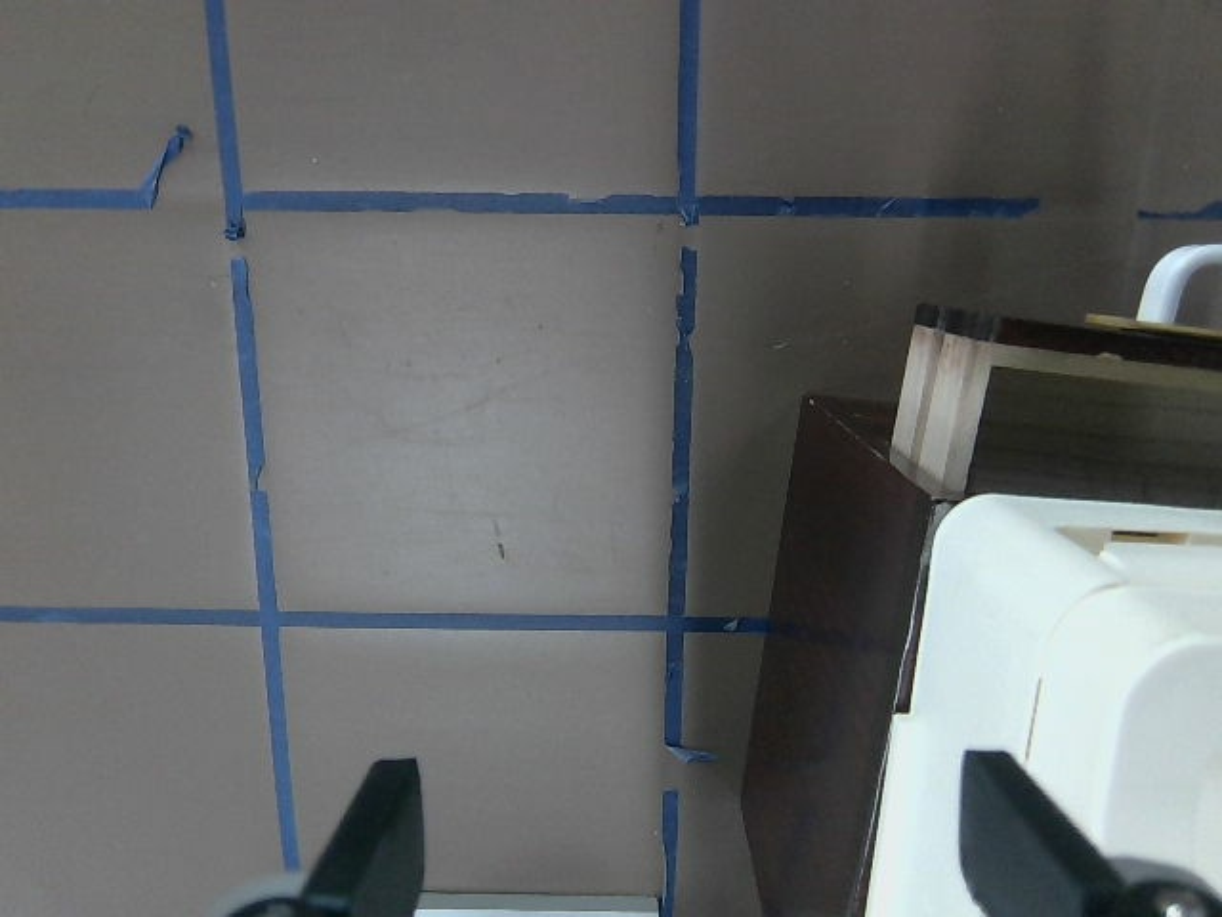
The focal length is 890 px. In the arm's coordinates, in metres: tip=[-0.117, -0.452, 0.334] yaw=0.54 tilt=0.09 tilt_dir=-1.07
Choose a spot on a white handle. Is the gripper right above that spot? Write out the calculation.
White handle: pixel (1177, 266)
Going straight down, the gripper lands at: (644, 444)
Error right in the image ≈ 0.241 m
Error up in the image ≈ 0.091 m
Image right, in the arm's axes = (cos(yaw), sin(yaw)) = (cos(0.54), sin(0.54)) = (0.858, 0.514)
Image up, in the arm's axes = (-sin(yaw), cos(yaw)) = (-0.514, 0.858)
Move = error right × image right + error up × image up = 0.241 × (0.858, 0.514) + 0.091 × (-0.514, 0.858) = (0.160, 0.202) m
Target = tip + move = (-0.117, -0.452) + (0.160, 0.202) = (0.043, -0.250) m
Length of the move = √(0.160² + 0.202²) = 0.258 m
Lined up (within 0.02 m)? 0.258 ≥ 0.02, so no
